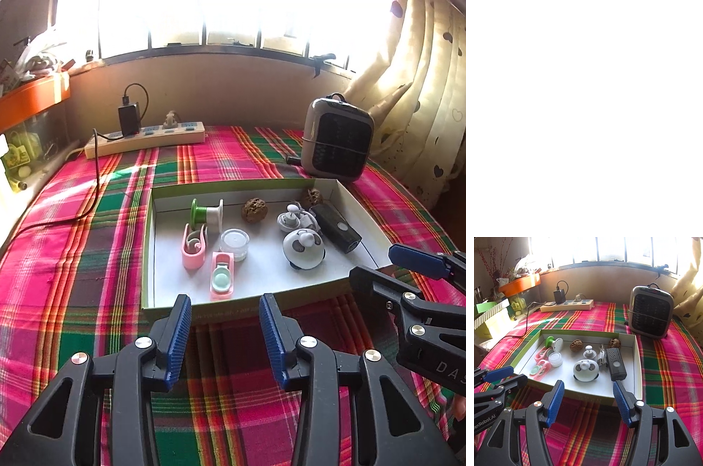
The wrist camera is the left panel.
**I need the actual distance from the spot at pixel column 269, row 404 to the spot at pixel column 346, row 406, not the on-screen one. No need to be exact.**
6 centimetres

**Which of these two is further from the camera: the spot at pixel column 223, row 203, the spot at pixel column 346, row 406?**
the spot at pixel column 223, row 203

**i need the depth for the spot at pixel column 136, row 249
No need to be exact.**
21 centimetres

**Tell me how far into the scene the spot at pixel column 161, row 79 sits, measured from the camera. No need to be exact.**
45 centimetres

